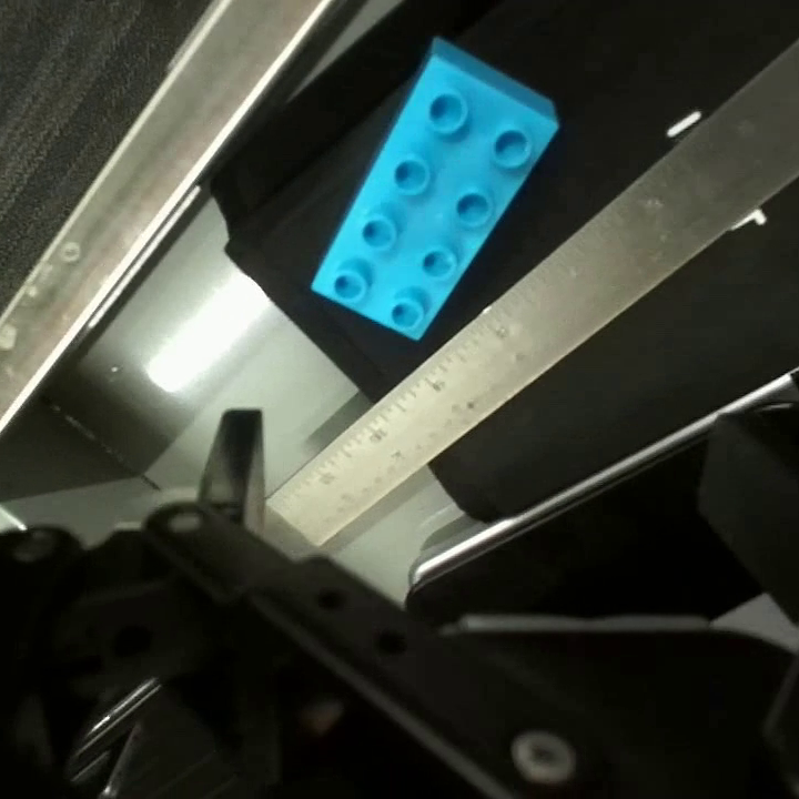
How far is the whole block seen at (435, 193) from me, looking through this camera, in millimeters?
203 mm

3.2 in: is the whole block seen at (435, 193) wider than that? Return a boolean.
false

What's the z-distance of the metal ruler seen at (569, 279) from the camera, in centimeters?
22.1 cm

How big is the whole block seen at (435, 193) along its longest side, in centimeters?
6.9 cm

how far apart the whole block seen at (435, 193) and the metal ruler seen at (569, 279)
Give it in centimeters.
4.7 cm

